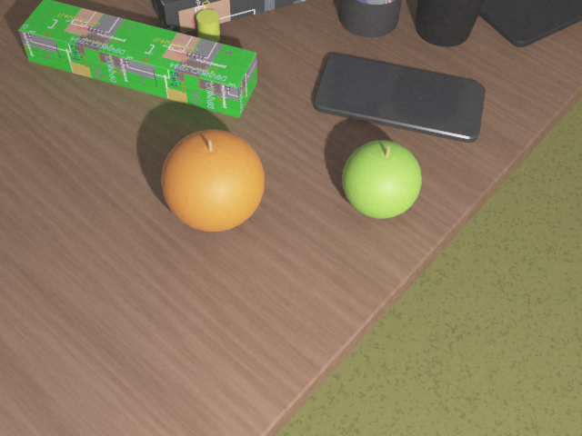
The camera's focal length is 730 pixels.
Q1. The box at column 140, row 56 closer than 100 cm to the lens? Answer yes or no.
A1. yes

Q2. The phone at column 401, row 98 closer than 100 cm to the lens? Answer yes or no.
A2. yes

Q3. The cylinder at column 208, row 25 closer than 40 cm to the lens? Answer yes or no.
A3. no

